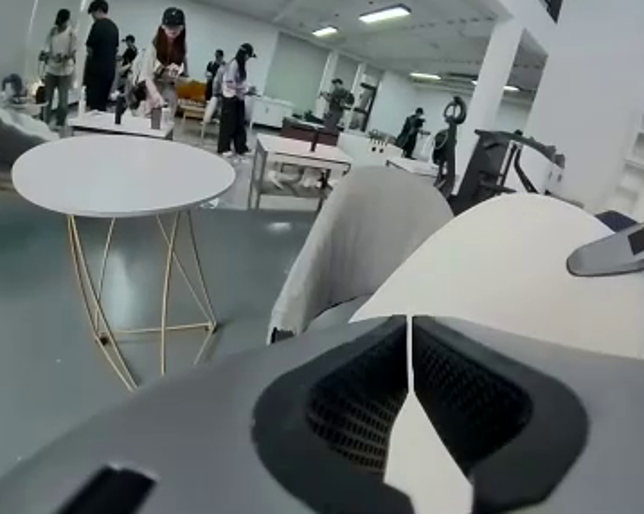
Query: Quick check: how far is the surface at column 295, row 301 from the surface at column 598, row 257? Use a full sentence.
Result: The 3D distance between the surface at column 295, row 301 and the surface at column 598, row 257 comes to 0.336 metres.
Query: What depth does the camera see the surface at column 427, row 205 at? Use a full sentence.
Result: The distance between the camera and the surface at column 427, row 205 comes out to 0.530 metres.
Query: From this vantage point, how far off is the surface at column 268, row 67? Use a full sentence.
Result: Looking through the camera, the surface at column 268, row 67 is about 4.853 metres away.
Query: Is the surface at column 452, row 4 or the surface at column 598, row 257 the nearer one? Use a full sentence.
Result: The surface at column 452, row 4 and the surface at column 598, row 257 differ in depth, and the closer of them is the surface at column 598, row 257.
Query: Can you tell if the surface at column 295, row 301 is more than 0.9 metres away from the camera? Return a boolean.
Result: False
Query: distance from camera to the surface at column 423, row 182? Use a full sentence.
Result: In camera coordinates, the surface at column 423, row 182 has a depth of 0.523 metres.
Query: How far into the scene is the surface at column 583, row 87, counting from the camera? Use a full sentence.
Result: The distance from the camera to the surface at column 583, row 87 is 1.602 metres.
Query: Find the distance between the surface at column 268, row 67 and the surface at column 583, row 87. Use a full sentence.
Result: Taking depth into account, the surface at column 268, row 67 and the surface at column 583, row 87 are 5.563 metres apart.
